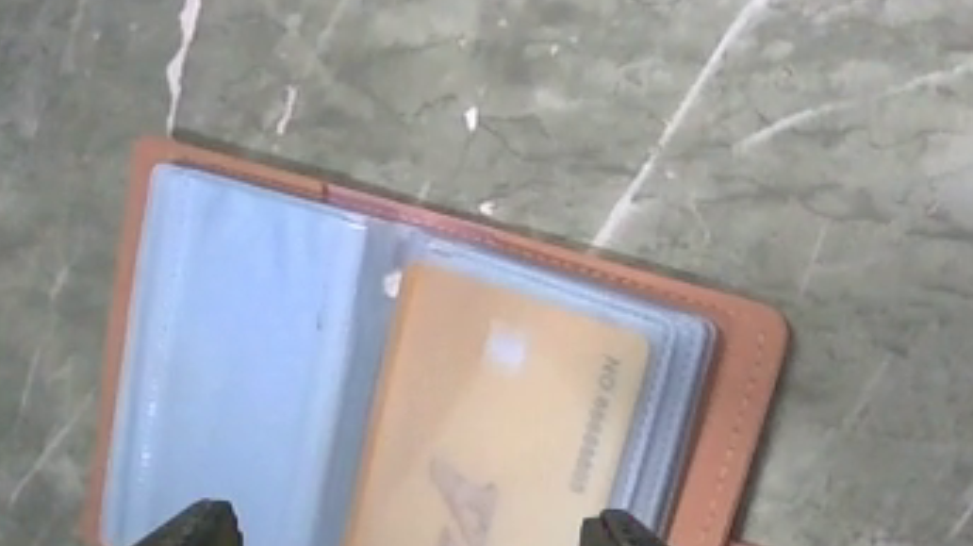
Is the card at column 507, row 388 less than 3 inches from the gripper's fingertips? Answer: Yes.
